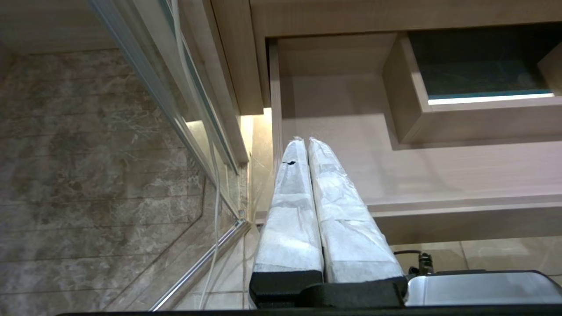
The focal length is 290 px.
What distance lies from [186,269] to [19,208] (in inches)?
18.63

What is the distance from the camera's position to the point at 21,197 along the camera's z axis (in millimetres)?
735

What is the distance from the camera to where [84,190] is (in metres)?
0.74

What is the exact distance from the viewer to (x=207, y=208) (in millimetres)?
733

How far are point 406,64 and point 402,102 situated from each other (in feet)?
0.25

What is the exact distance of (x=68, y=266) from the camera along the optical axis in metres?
0.67

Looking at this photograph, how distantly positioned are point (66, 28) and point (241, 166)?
715 millimetres

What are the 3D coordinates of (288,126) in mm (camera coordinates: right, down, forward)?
(17, -81, 608)

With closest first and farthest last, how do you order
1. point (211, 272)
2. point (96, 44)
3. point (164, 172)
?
point (211, 272) → point (164, 172) → point (96, 44)

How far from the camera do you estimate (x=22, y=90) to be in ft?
2.90

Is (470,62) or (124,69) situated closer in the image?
(470,62)

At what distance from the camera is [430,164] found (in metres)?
0.59

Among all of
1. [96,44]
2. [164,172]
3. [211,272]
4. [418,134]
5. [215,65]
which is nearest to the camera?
[215,65]

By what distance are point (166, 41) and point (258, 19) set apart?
20.3cm

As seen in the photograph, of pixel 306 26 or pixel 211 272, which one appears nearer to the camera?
pixel 306 26

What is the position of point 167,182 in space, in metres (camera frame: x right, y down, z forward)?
(-0.304, 0.048, 0.760)

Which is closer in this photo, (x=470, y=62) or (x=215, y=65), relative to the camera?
(x=215, y=65)

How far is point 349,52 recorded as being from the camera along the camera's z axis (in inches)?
23.12

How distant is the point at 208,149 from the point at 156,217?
351 mm

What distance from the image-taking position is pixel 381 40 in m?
0.56

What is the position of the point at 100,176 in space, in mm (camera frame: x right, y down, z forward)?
(-483, 33, 760)

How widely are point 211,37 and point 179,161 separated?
0.44 metres

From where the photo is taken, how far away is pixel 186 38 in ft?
1.32
